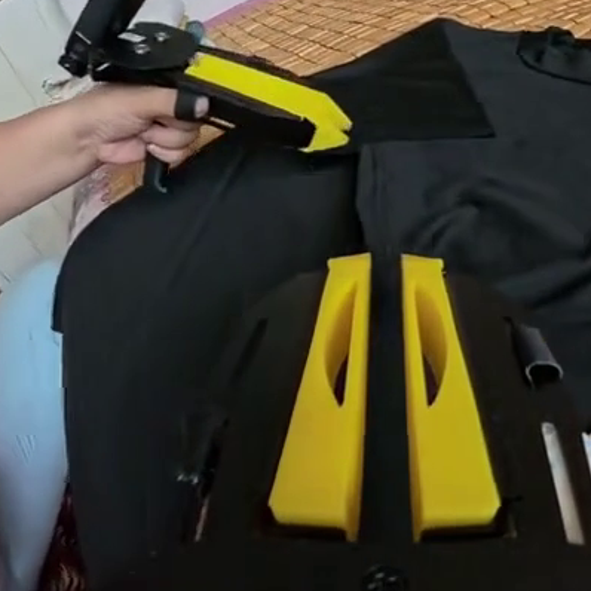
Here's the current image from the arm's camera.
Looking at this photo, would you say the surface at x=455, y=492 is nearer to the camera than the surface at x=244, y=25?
Yes.

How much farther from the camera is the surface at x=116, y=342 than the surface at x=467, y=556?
~14.3 inches.

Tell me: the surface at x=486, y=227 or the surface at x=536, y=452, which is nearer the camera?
The surface at x=536, y=452.

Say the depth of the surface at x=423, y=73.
~18.7 inches.

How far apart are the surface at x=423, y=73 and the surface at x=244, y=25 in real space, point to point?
~31.2 inches.

